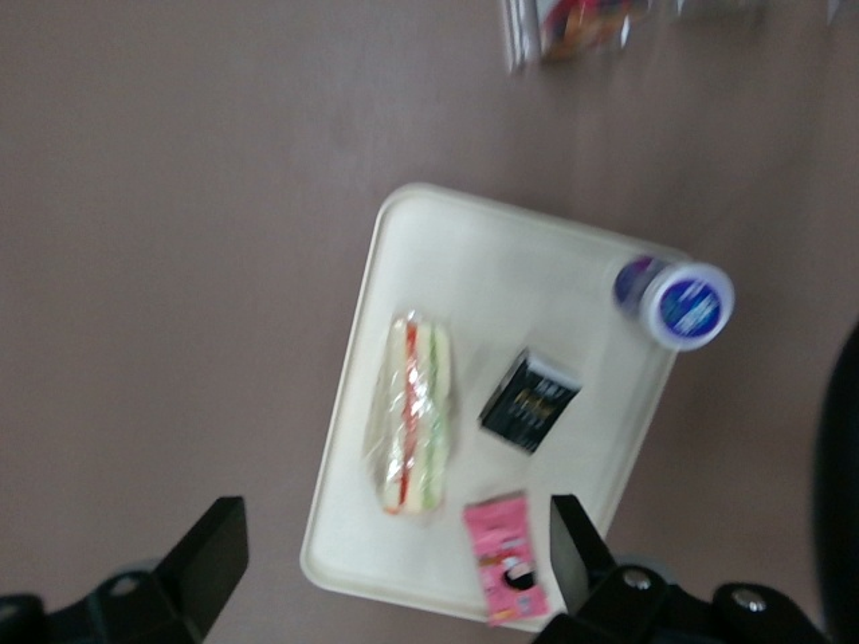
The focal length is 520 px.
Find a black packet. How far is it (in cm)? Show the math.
Pixel: (528, 400)
Edges: (504, 439), (553, 366)
Size in the image = sqrt((553 - 504)^2 + (439 - 366)^2) = 88 px
Actual size: about 7.3 cm
Distance from the camera = focal length * actual size / size in the image = 520 * 7.3 / 88 = 43.1 cm
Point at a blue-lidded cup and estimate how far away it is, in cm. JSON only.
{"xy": [686, 305], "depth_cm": 34.3}
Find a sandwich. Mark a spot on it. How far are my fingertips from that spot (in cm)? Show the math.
Where the fingertips would meet: at (403, 500), depth: about 15.5 cm
Sandwich: at (415, 413), depth: about 42.9 cm
Ahead = object depth - fingertip depth = 42.9 - 15.5 = 27.4 cm
Right of the fingertips: about -0.7 cm
Down from the fingertips: about 2.2 cm
Distance = sqrt(ahead^2 + right^2 + down^2) = sqrt(27.4^2 + (-0.7)^2 + 2.2^2) = 27.5 cm
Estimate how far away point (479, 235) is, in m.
0.412
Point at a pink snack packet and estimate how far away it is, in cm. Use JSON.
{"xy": [506, 573], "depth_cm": 47.2}
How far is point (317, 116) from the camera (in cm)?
39.1
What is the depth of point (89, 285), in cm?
42.3
